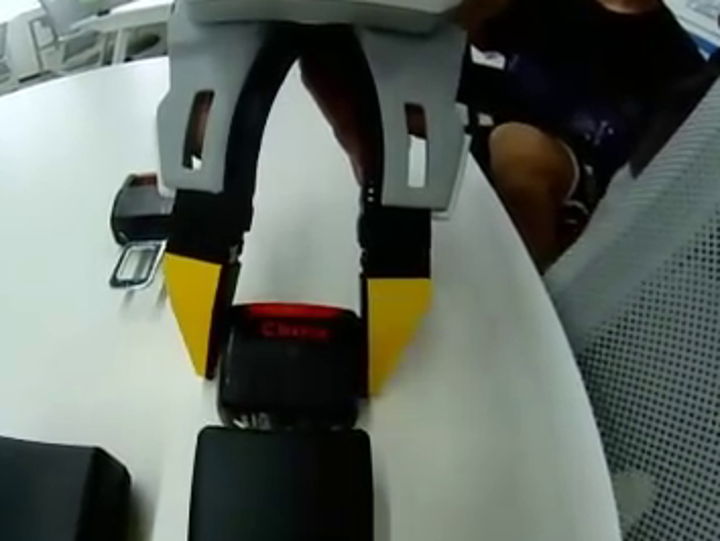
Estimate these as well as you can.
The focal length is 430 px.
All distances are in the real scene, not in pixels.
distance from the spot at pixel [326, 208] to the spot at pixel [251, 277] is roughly 7 centimeters
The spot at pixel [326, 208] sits 25 centimeters from the camera.
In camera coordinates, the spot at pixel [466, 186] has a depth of 29 centimeters.
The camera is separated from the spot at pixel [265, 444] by 11 centimeters.
